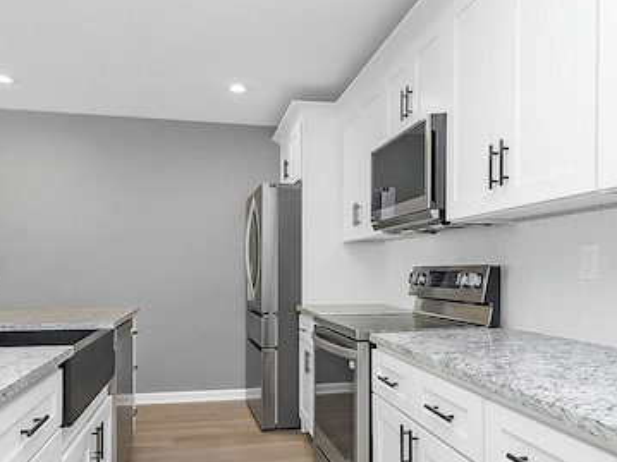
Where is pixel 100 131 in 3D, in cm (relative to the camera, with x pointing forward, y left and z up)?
(454, 168, 79)

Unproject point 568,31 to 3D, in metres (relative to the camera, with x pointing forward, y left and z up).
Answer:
(1.46, -0.68, 0.51)

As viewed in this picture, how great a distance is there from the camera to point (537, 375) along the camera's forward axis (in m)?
1.23

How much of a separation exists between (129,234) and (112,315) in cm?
189

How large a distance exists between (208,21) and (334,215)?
1.47 m

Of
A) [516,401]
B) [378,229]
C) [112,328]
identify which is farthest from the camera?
[378,229]

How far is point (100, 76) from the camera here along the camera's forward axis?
3.63m

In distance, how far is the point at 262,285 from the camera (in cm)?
373

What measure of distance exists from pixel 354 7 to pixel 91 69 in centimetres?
177

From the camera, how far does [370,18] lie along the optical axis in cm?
279

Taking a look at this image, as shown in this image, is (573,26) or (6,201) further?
(6,201)

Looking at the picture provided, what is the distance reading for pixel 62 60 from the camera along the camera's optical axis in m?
3.38

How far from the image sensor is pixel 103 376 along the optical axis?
86.1 inches

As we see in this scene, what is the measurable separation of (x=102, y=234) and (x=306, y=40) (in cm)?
245

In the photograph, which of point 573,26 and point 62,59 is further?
point 62,59

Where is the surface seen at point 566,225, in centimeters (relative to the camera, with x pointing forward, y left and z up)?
(191, -90, 1)

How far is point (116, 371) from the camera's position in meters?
2.53

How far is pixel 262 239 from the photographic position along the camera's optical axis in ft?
12.2

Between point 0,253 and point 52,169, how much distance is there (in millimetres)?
775

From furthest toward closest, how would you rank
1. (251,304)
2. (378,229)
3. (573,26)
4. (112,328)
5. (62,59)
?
(251,304) > (62,59) > (378,229) > (112,328) > (573,26)

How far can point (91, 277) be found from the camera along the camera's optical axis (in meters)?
4.44

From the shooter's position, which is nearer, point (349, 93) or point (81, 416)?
point (81, 416)

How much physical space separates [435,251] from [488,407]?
1740 mm
